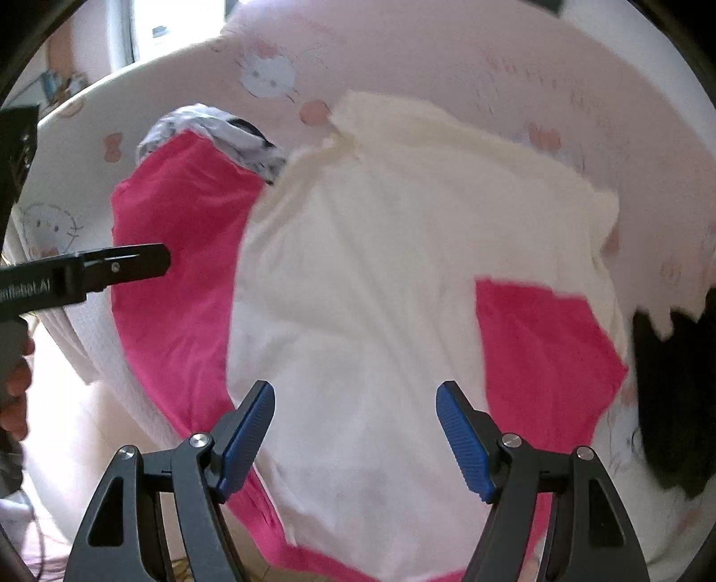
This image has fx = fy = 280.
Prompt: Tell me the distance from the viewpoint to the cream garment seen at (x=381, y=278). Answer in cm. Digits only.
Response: 25.8

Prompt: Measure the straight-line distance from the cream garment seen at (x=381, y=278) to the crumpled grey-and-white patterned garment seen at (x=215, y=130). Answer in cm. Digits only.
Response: 26.0

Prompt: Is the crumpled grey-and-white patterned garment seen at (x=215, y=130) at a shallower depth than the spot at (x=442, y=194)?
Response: Yes.

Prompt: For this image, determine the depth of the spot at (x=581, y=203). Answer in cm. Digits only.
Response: 32.4

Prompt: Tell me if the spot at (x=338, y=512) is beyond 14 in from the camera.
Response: No.

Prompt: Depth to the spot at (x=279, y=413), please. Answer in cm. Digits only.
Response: 18.9

